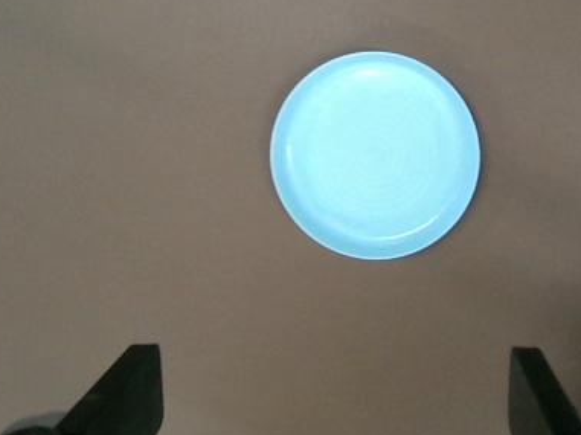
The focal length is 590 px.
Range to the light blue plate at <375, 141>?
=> ~53 cm
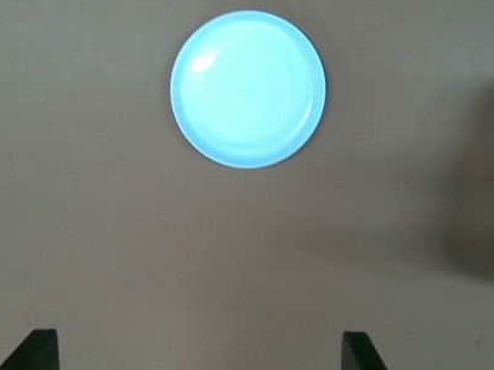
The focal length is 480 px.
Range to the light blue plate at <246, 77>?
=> ~58 cm
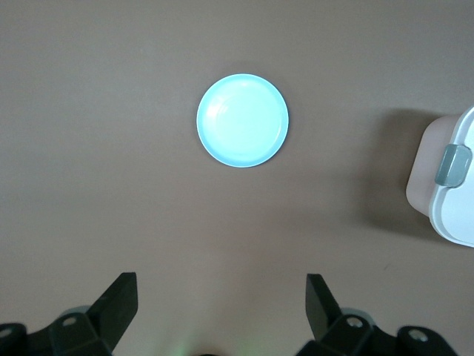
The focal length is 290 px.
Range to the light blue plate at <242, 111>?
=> ~59 cm
